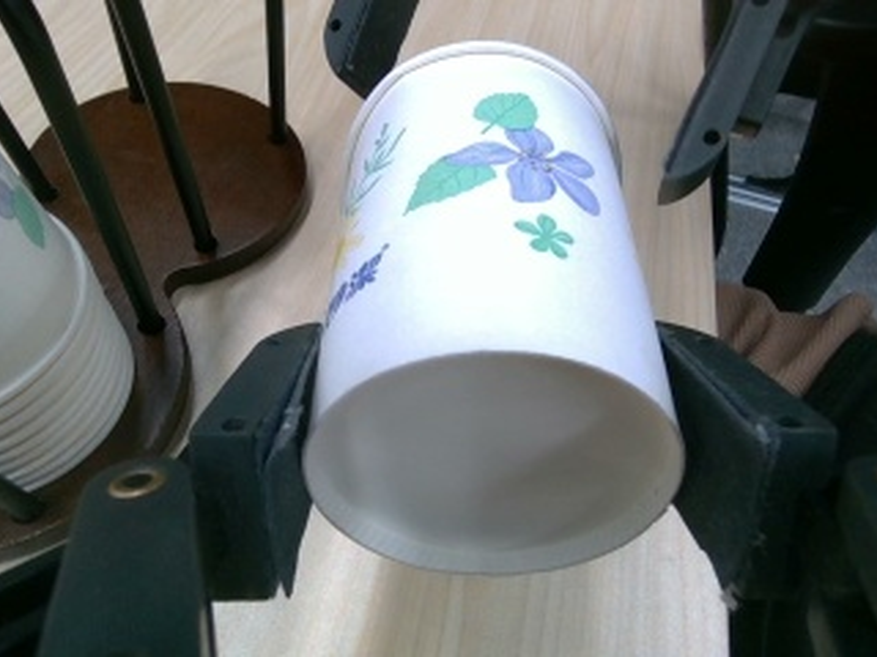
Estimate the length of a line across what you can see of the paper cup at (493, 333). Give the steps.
Physical size: about 9.0 cm
Edge pixels: (493, 45), (493, 573)
Apparent size = 573 - 45 = 528 px
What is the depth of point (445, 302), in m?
0.07
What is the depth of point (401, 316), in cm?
6.8
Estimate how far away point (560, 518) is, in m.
0.08
